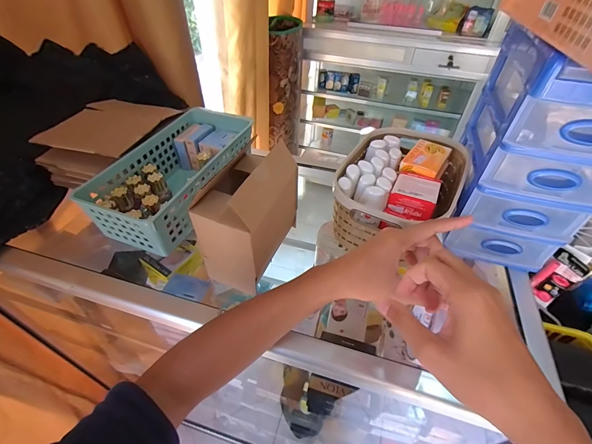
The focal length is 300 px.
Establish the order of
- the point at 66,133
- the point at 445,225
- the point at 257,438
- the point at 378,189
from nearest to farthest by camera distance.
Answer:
the point at 445,225, the point at 378,189, the point at 66,133, the point at 257,438

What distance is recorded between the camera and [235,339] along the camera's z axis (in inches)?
12.37

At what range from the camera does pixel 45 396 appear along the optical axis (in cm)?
74.1

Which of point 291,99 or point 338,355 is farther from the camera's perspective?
point 291,99

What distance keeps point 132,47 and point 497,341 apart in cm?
80.0

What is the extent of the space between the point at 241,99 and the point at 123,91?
1.852 ft

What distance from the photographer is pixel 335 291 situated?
0.999 ft

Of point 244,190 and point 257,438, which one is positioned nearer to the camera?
point 244,190

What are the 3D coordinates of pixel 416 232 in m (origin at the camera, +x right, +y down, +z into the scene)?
(0.118, 0.010, 0.291)

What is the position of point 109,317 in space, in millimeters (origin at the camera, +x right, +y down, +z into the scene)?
(-351, 181, 559)

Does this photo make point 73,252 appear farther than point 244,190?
Yes

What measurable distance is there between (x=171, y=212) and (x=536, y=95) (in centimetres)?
43.3

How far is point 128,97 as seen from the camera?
67.7 cm

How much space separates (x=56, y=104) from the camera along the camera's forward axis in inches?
23.96

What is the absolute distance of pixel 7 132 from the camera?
0.558 meters

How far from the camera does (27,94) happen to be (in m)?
0.583

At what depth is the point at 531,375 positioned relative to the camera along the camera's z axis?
0.573ft

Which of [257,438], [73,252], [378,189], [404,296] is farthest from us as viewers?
[257,438]

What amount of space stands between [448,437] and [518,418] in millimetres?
365

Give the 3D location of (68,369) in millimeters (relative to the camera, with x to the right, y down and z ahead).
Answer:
(-684, 442, 889)

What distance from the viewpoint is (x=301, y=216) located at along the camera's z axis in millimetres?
1103

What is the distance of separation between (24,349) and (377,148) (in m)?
0.975

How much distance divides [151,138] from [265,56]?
0.835m
